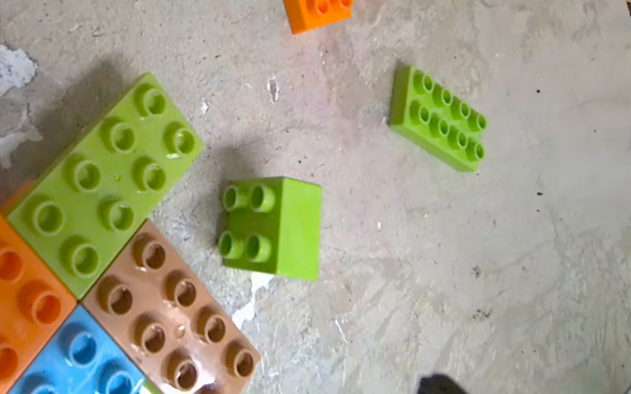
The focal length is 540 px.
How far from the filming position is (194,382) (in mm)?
178

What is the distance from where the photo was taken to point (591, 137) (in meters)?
0.457

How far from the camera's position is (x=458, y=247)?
327 mm

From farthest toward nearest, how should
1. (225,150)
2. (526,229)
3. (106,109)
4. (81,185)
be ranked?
(526,229) > (225,150) > (106,109) > (81,185)

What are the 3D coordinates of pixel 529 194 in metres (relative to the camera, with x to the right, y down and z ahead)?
(0.128, -0.006, 0.385)

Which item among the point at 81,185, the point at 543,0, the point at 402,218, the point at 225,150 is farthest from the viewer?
the point at 543,0

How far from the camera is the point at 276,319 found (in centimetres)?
23.3

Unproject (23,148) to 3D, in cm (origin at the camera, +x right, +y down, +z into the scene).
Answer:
(-9.3, -1.4, 15.9)

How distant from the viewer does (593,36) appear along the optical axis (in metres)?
0.477

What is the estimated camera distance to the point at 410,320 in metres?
0.294

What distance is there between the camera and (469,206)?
0.336 meters

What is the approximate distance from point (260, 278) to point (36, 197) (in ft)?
0.340

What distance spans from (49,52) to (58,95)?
0.046 feet

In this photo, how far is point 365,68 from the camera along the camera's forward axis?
27.9 cm

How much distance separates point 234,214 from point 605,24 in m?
0.414

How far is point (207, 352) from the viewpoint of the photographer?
18.6 cm

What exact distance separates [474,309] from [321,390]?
0.118m

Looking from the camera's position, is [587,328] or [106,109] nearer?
[106,109]

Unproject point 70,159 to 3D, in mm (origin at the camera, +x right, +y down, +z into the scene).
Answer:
(-73, -10, 152)

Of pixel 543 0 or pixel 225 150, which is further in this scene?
pixel 543 0

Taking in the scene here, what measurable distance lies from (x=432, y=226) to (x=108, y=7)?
20.0cm

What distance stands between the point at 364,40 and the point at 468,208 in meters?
0.112

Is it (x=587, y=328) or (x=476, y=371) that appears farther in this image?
(x=587, y=328)
